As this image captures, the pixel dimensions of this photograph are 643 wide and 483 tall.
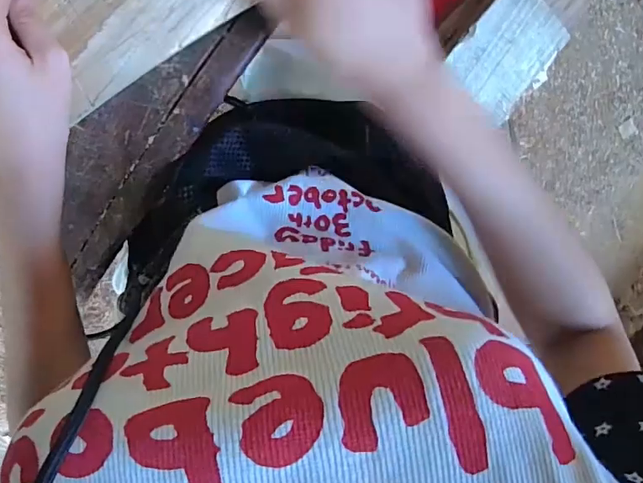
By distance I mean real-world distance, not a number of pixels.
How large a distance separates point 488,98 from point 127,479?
662mm

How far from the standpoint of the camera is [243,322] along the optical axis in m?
0.19

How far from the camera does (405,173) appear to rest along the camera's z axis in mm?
380

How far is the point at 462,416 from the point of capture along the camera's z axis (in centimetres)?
15.2

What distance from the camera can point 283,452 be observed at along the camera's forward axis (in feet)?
0.48

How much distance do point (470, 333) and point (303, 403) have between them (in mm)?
64

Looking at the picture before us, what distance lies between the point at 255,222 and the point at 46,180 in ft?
0.41

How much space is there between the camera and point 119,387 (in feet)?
0.55

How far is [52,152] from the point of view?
0.809 feet

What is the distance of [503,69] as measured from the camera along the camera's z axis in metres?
0.66

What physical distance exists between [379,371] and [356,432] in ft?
0.07

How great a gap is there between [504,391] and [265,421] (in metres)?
0.08

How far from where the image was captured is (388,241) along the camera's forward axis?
31.7 cm

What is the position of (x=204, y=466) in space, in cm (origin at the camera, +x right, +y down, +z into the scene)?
(-3.4, 6.9, 14.5)

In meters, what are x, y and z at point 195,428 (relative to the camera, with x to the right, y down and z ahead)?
(-0.039, 0.059, 0.153)

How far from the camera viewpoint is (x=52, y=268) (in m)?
0.27

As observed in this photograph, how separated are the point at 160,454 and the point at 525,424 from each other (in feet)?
0.39

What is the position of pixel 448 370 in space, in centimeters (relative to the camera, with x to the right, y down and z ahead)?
(4.3, 4.0, 16.1)
